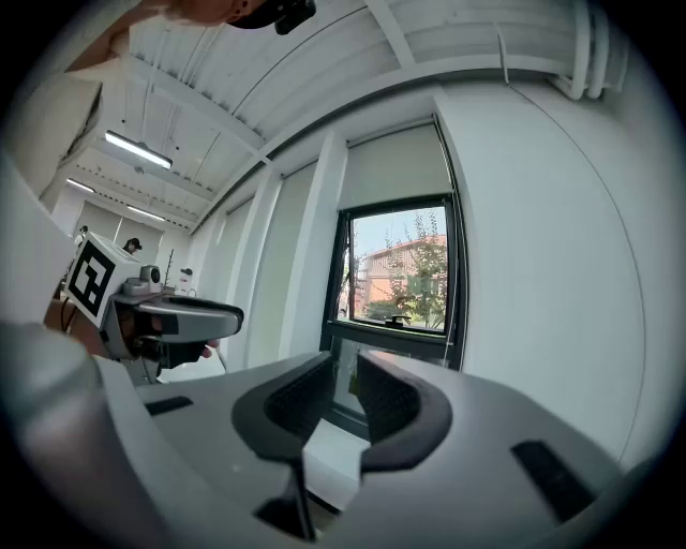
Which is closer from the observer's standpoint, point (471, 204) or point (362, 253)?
point (471, 204)

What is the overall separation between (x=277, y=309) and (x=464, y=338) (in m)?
1.214

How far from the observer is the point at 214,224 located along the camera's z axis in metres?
2.515

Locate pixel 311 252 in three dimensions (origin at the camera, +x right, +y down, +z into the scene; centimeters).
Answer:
(-17.4, -10.1, 87.8)

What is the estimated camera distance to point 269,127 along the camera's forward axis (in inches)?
52.04

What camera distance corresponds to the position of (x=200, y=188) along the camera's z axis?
2.306 metres

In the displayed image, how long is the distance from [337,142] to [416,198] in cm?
79.8

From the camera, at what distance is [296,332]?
0.780 metres

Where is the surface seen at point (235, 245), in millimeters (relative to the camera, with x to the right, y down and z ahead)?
(-1497, -360, 1999)

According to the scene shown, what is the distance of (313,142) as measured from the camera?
4.222 feet

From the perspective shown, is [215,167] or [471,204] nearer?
[471,204]

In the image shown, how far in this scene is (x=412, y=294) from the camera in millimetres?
950

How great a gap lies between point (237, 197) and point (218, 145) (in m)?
0.925

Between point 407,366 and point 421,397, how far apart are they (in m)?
0.028

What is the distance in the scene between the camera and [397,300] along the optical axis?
39.24 inches

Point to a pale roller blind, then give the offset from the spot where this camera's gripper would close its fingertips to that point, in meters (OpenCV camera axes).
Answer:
[397,165], offset (0.359, -0.739, 0.813)

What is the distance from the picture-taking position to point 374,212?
1.014m

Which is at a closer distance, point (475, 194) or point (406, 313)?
point (475, 194)
